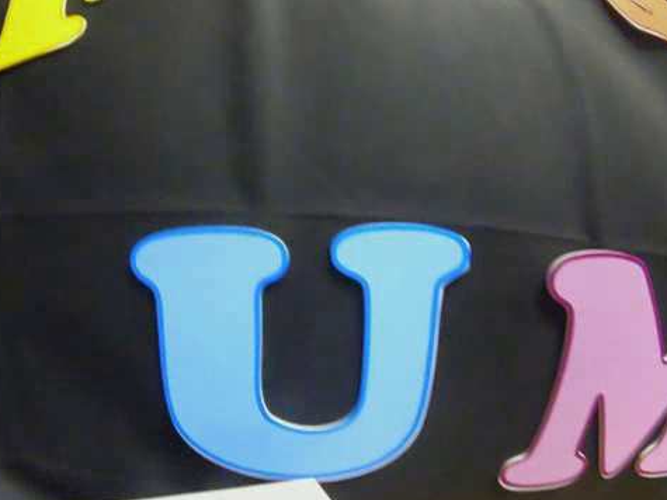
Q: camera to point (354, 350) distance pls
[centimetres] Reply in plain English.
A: Estimated at 43.2 cm.
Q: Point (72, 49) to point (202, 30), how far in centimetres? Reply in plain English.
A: Roughly 17.0 cm in a straight line.
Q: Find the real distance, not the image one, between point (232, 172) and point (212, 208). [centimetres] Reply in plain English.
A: Close to 4.6 cm.
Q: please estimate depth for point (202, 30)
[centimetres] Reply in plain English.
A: Close to 43.9 cm.
